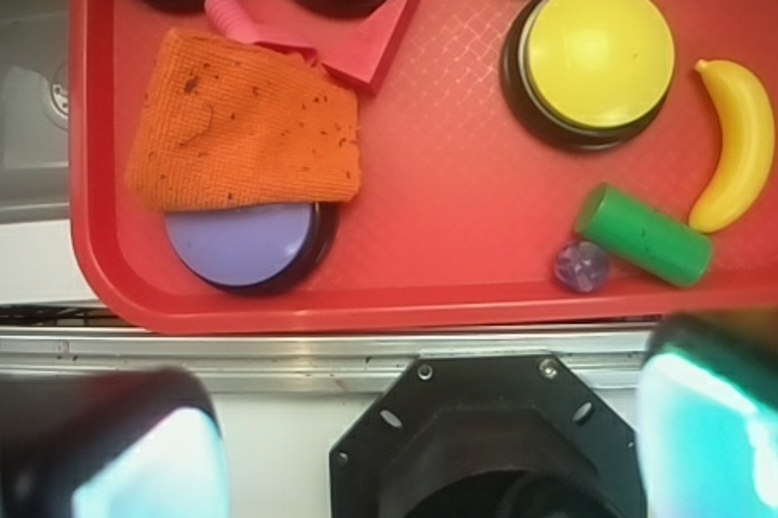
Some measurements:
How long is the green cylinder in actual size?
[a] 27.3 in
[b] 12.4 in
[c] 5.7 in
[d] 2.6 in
d
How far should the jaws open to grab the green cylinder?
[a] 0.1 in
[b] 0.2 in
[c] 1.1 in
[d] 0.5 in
c
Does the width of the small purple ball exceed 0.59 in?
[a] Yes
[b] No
a
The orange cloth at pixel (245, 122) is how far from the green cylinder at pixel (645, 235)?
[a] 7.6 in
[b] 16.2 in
a
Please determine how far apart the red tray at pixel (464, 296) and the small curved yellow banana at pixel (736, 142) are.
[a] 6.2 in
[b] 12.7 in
a
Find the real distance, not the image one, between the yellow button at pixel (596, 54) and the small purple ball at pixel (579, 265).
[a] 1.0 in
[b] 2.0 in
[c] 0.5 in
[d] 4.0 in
d
